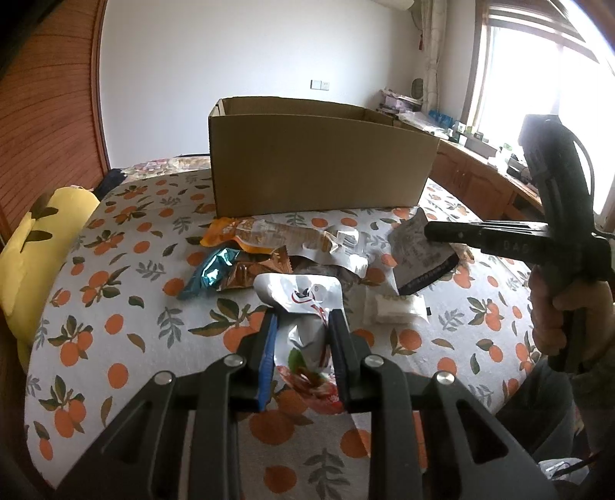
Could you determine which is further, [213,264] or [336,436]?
[213,264]

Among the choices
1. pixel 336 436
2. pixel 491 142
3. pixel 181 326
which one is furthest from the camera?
pixel 491 142

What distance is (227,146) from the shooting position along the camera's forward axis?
20.9cm

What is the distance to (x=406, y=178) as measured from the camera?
1.000ft

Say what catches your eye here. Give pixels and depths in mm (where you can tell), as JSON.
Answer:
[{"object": "white-and-red snack pouch", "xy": [304, 308], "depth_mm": 120}, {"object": "yellow pillow", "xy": [46, 246]}, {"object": "open cardboard box", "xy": [319, 162], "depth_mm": 252}]

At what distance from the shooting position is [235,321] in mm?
169

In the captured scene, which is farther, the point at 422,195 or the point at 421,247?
the point at 422,195

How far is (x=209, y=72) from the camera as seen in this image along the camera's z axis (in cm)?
131.9

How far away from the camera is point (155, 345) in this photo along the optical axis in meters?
0.14

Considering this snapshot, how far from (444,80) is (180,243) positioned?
2349mm

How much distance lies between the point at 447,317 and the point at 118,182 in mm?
1131

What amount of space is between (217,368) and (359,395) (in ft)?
0.16

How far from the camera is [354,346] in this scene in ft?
0.28

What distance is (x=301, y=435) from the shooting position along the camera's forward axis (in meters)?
0.11

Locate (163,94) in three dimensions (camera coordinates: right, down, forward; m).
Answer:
(-1.134, -1.277, 1.285)

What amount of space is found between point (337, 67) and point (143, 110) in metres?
1.68

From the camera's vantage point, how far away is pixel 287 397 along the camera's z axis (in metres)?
0.13

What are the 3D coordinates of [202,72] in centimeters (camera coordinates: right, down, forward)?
(-80.6, -142.0, 129.7)
